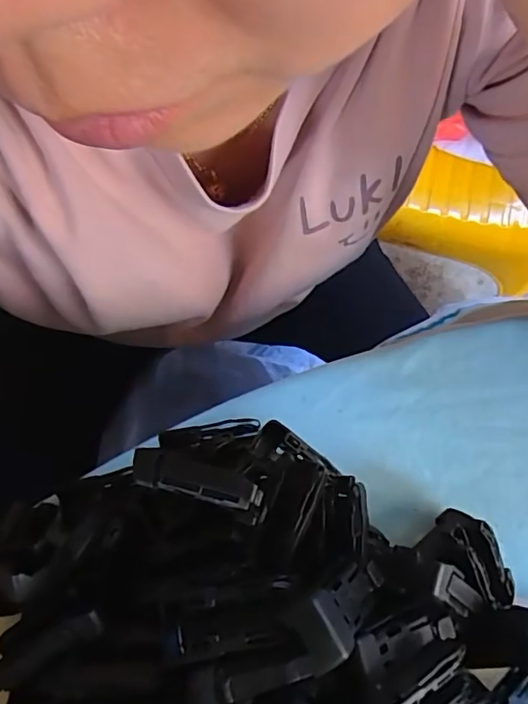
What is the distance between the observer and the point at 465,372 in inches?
10.63

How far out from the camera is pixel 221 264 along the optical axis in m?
0.309

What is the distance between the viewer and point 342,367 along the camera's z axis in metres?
0.272

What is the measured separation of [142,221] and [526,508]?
0.217 m

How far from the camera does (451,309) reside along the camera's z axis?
0.362 m

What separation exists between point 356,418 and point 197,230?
0.408 ft

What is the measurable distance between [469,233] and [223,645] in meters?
0.727

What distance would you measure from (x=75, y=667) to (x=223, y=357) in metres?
0.334

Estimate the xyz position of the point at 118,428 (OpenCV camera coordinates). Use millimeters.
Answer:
(-123, 65, 465)

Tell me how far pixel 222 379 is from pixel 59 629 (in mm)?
338

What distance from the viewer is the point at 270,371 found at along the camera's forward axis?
1.617ft

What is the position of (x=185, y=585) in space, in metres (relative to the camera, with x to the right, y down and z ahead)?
(-0.026, 0.077, 0.182)

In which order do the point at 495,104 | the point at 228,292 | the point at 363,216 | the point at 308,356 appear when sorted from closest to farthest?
the point at 495,104, the point at 363,216, the point at 228,292, the point at 308,356

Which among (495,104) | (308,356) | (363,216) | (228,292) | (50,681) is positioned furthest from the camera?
(308,356)

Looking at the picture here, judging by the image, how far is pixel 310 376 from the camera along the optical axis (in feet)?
0.888

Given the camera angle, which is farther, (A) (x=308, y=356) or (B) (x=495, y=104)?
(A) (x=308, y=356)

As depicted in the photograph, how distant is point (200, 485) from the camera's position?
0.189 m

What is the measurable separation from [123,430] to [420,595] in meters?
0.316

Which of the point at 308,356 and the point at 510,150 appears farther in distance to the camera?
the point at 308,356

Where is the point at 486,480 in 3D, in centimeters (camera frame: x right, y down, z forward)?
(10.3, 6.0, 25.4)

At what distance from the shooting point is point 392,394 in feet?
0.877

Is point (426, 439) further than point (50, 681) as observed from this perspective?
Yes

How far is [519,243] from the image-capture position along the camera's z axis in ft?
2.530
